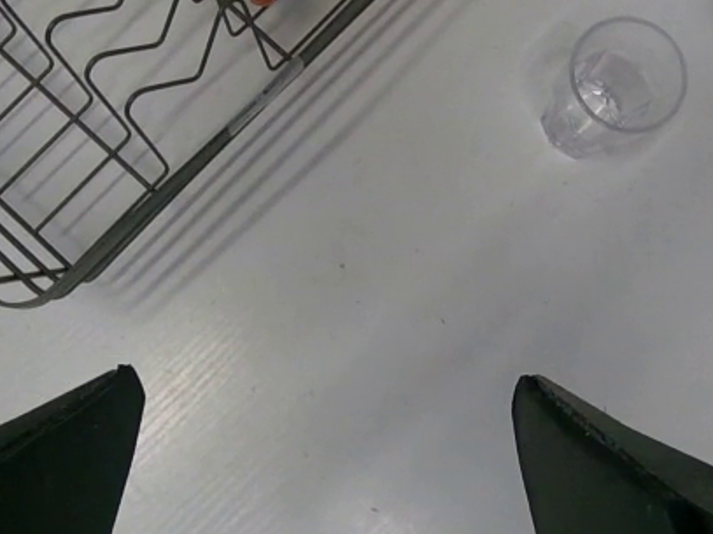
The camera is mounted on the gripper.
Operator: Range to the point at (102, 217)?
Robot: 15.7in
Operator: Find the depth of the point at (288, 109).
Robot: 16.6in
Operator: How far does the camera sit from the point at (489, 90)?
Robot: 17.0in
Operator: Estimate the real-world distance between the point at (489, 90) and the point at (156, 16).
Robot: 8.2in
